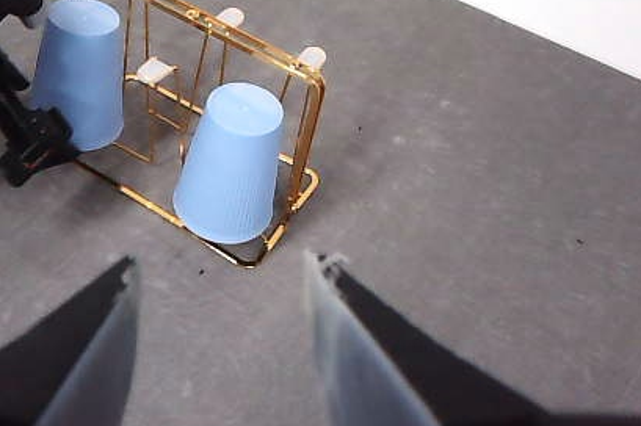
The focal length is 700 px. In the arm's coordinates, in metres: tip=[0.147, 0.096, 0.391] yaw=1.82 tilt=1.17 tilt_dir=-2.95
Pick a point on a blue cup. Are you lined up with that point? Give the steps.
Blue cup: at (226, 187)
Spot straight below the gripper: below the picture
Error right in the picture ≈ 0.033 m
Error up in the picture ≈ 0.261 m
Picture right, in the arm's axes = (cos(yaw), sin(yaw)) = (cos(1.82), sin(1.82)) = (-0.247, 0.969)
Picture up, in the arm's axes = (-sin(yaw), cos(yaw)) = (-0.969, -0.247)
Move = error right * picture right + error up * picture up = 0.033 * (-0.247, 0.969) + 0.261 * (-0.969, -0.247) = (-0.261, -0.032) m
New position = tip + move = (0.147, 0.096) + (-0.261, -0.032) = (-0.114, 0.064) m
Distance to move = sqrt((-0.261)^2 + (-0.032)^2) = 0.263 m
Lined up (within 0.02 m)? 0.263 >= 0.02, so no
